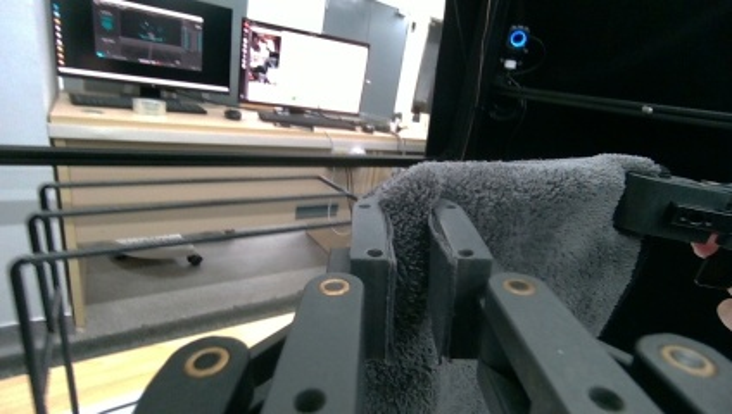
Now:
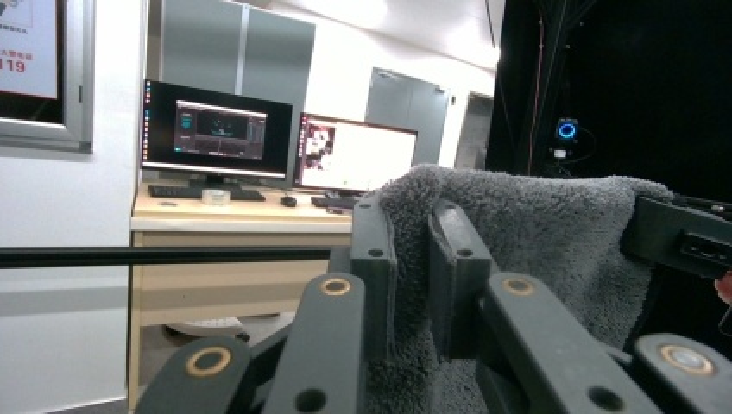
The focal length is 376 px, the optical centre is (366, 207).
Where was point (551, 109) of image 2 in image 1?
[503, 14]
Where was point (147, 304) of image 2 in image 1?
[82, 220]
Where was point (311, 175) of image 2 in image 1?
[257, 89]
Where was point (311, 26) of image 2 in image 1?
out of view
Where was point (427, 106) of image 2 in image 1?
[385, 30]
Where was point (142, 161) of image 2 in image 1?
[57, 65]
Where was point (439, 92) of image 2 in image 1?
[399, 16]
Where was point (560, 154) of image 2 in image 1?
[510, 64]
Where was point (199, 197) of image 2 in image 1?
[130, 107]
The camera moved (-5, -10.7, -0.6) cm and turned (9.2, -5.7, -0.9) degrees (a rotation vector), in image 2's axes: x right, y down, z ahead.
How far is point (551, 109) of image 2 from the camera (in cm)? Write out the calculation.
In image 1: (503, 14)
Lens distortion: small
Without the rotation = (503, 14) rotated by (-9.2, 5.7, 0.9) degrees = (539, 81)
Parallax in y = 81 - 109 = -28 px
Pixels from centre = 81 - 207 = -126 px
Depth = (focal length * move down - pixels from centre * move ahead) / parallax = (376 * (-10.7) - (-126) * (-0.6)) / (-28) = (-4023.2 - 75.6) / (-28) = -4098.8 / (-28) = 146.4 cm
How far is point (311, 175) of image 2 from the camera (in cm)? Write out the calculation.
In image 1: (257, 89)
Lens distortion: small
Without the rotation = (257, 89) rotated by (-9.2, 5.7, 0.9) degrees = (301, 153)
Parallax in y = 153 - 175 = -22 px
Pixels from centre = 153 - 207 = -54 px
Depth = (focal length * move down - pixels from centre * move ahead) / parallax = (376 * (-10.7) - (-54) * (-0.6)) / (-22) = (-4023.2 - 32.4) / (-22) = -4055.6 / (-22) = 184.3 cm
